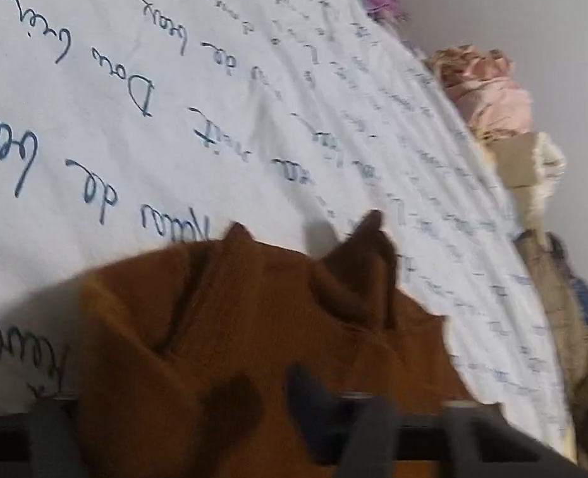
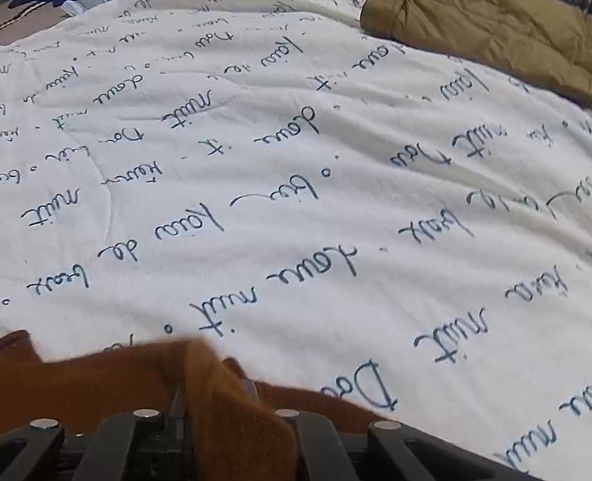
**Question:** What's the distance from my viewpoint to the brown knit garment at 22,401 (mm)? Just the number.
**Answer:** 157

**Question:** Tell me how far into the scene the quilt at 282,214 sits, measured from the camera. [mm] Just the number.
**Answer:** 271

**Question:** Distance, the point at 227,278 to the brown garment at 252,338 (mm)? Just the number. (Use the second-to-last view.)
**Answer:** 23

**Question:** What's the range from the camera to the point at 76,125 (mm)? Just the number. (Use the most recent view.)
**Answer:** 354

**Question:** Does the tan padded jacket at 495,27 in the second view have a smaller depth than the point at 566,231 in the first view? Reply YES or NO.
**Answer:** YES

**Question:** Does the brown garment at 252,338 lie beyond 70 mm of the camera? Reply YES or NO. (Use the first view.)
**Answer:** YES

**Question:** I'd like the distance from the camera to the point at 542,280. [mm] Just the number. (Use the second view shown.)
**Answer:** 233

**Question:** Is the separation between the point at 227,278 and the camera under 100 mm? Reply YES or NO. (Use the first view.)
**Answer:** NO

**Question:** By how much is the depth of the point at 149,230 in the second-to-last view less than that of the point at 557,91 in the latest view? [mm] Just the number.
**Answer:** 196

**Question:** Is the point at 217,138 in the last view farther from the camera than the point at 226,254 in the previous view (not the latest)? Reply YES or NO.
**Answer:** YES

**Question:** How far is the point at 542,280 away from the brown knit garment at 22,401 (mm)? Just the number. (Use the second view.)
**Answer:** 264

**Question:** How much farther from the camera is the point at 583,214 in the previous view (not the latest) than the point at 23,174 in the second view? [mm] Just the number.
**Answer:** 1703

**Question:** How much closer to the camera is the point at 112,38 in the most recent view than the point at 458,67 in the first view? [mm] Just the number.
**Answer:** 728

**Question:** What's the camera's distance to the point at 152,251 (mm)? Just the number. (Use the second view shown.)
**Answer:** 254

